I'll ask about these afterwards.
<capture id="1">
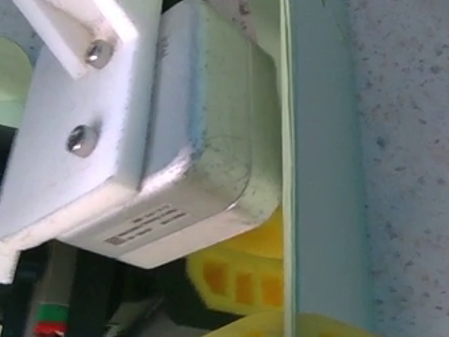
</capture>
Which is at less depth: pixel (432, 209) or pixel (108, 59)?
Pixel (108, 59) is closest.
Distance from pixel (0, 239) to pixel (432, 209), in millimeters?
Around 147 millimeters.
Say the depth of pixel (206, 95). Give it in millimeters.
92 millimeters.
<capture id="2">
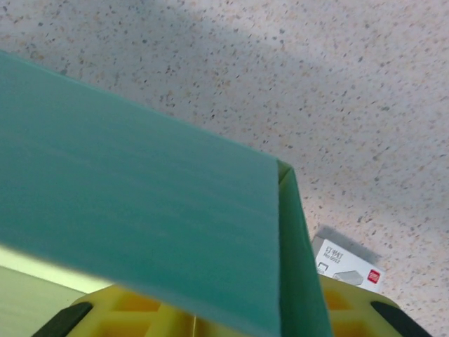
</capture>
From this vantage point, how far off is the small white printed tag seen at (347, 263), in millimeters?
About 198 millimeters.
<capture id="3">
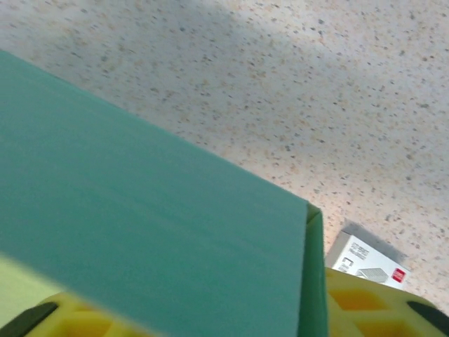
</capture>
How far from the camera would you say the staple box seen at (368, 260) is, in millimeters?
The depth is 199 millimeters.
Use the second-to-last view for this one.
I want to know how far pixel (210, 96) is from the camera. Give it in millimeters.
Around 211 millimeters.
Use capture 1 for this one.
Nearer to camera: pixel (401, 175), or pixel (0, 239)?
Pixel (0, 239) is the nearer one.
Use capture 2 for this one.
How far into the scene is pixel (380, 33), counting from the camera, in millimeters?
Looks like 238 millimeters.
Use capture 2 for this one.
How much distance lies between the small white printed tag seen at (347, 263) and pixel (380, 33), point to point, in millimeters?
The distance is about 197 millimeters.
